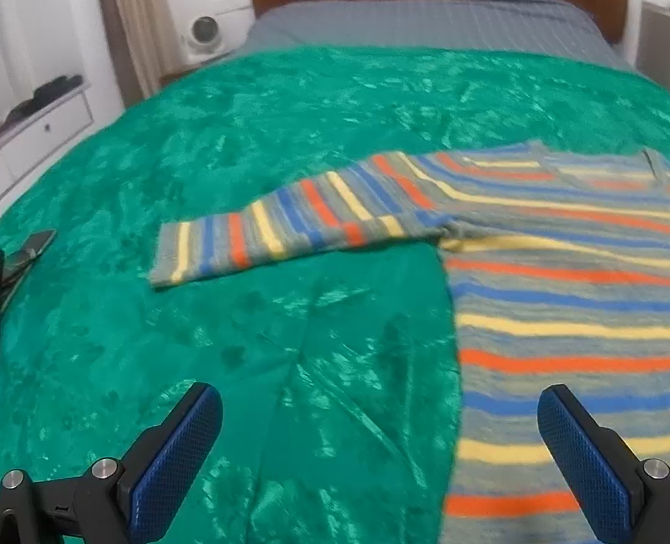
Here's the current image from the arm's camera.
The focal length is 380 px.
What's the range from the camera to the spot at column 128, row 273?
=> Approx. 30.9 cm.
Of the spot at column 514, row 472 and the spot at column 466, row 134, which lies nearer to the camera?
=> The spot at column 514, row 472.
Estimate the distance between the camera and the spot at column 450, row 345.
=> Approx. 21.4 cm.
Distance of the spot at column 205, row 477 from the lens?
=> Approx. 17.6 cm.
